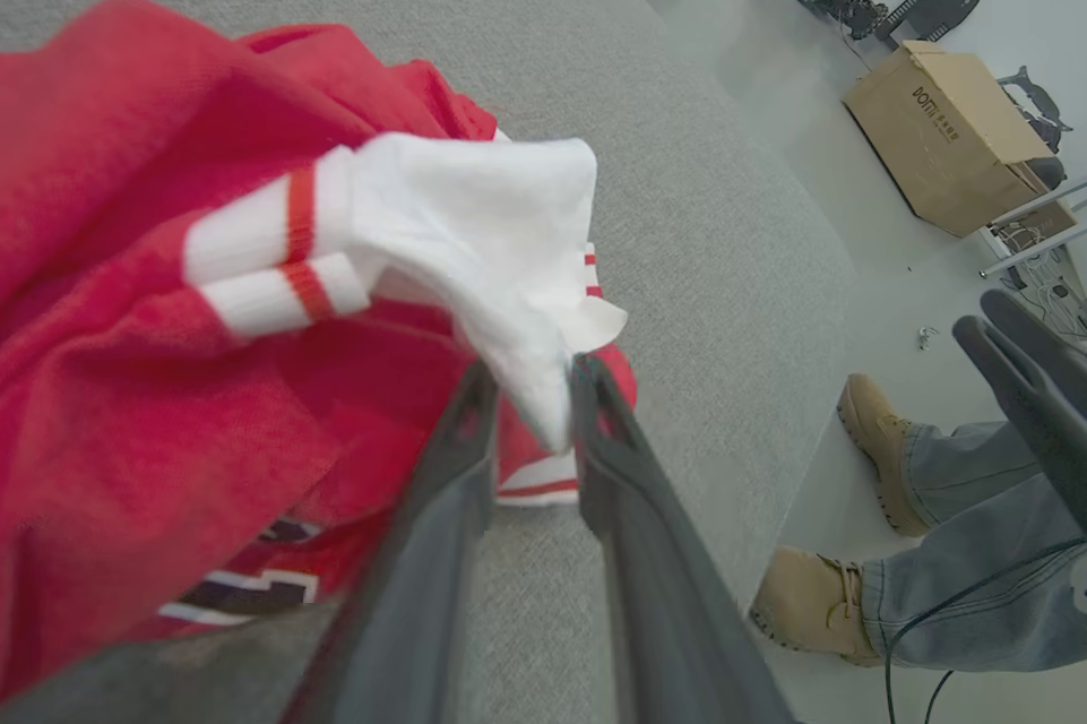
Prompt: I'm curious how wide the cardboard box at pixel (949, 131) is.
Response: The estimated width of the cardboard box at pixel (949, 131) is 68 centimetres.

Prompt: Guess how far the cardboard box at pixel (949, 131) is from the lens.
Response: The camera is separated from the cardboard box at pixel (949, 131) by 173 centimetres.

